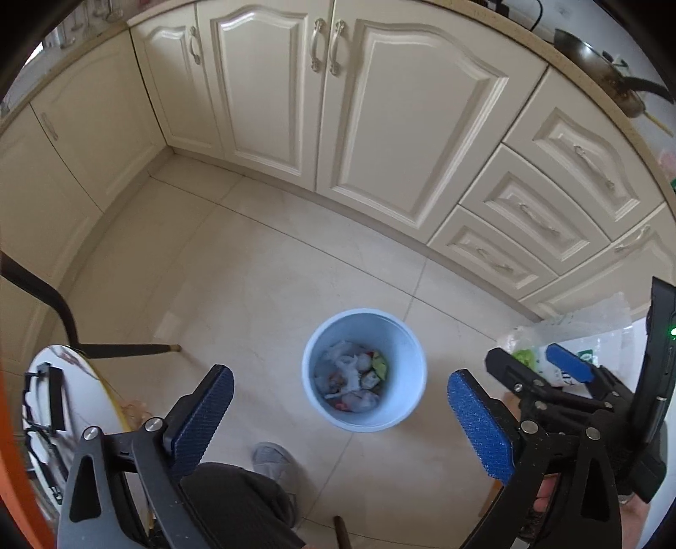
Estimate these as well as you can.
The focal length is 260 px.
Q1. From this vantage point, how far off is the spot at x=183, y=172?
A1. 94.9 centimeters

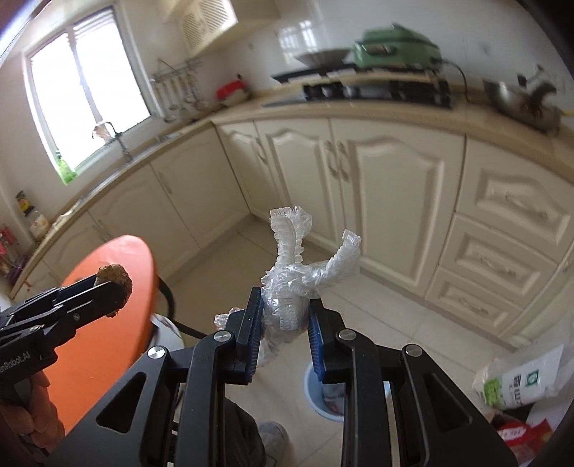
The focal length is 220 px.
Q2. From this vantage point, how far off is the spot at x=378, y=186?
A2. 64.3 centimeters

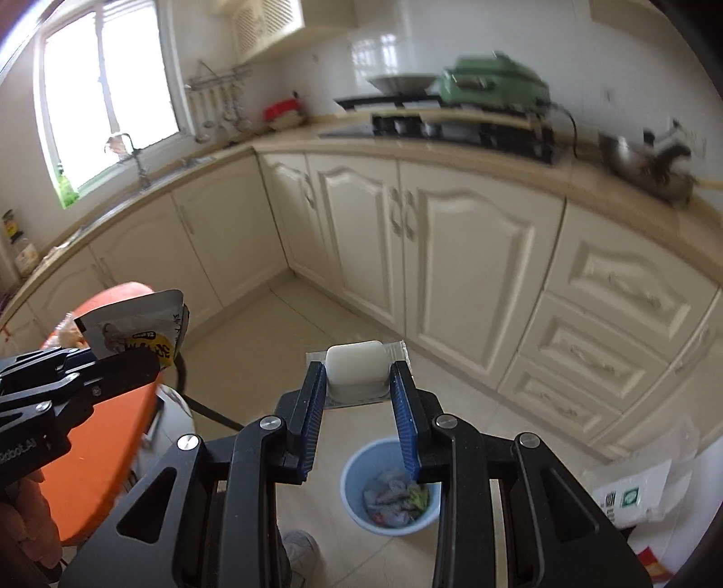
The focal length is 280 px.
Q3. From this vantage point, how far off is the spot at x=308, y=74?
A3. 127.0 centimeters

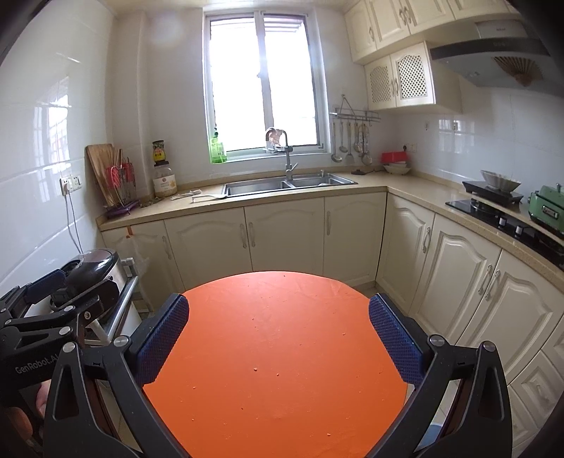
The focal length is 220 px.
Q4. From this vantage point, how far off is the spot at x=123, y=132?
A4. 107.6 centimeters

